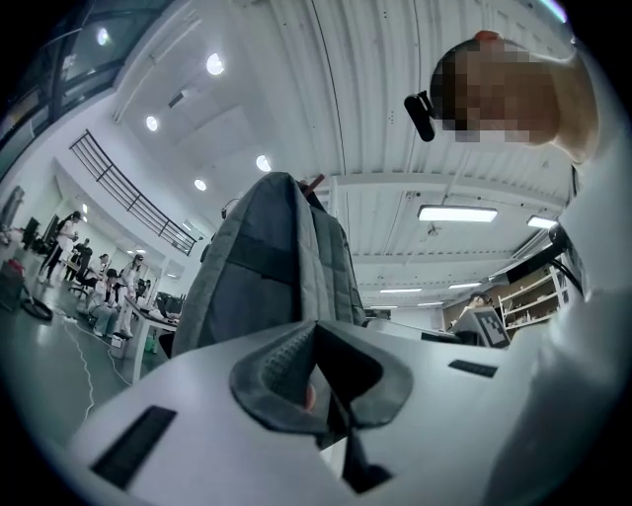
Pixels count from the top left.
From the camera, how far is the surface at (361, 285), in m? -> Estimated at 4.70 meters.
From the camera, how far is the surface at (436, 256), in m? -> Estimated at 2.82 meters.
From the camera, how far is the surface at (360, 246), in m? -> Estimated at 2.89 meters.
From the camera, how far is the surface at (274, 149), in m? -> Estimated at 1.18 meters.
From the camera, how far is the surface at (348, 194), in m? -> Estimated at 1.84 meters.
